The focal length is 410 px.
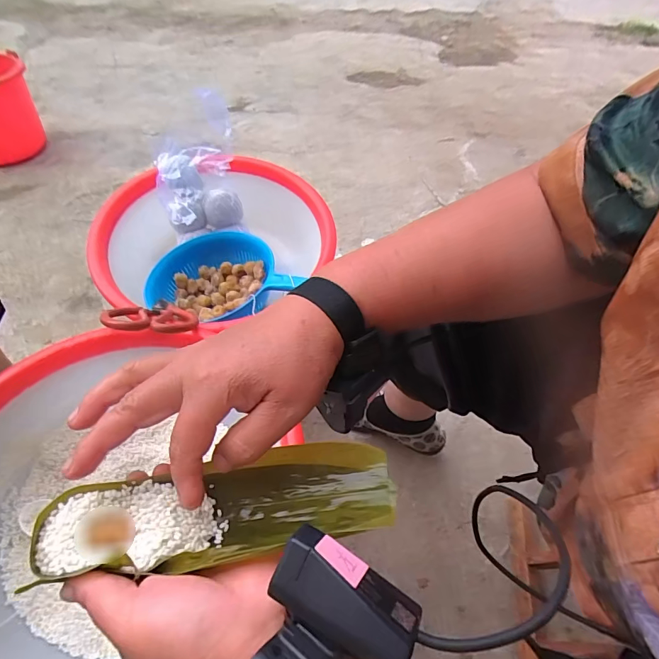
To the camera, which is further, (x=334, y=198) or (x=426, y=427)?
(x=334, y=198)

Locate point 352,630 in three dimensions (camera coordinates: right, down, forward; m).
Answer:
(0.010, 0.135, 0.181)

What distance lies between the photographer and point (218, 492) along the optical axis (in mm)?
265

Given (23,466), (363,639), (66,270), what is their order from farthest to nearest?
(66,270) > (23,466) > (363,639)

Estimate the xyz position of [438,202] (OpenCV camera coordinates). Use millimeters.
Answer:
(381, -446, 1457)

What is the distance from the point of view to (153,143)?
162.1 cm

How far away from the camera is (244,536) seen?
0.817ft

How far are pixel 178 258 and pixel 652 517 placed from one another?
0.675 meters

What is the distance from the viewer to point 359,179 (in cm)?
150.3

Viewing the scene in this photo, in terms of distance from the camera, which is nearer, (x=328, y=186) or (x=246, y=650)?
(x=246, y=650)

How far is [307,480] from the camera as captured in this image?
0.271m

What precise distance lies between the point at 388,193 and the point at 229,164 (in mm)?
893

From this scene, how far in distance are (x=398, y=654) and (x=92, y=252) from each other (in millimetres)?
614

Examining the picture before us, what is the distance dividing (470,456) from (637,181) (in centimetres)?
70.4

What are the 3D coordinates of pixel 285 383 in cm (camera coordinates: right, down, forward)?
(-2.5, 3.0, 22.9)

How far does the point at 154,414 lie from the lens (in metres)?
0.231

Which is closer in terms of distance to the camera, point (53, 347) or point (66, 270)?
point (53, 347)

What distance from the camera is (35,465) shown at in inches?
19.07

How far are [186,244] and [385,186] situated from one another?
1019mm

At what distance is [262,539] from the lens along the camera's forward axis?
24.6 cm

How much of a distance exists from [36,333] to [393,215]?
107.5 centimetres

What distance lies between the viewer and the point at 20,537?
0.447 m

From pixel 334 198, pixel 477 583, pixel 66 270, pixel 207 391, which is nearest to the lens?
pixel 207 391
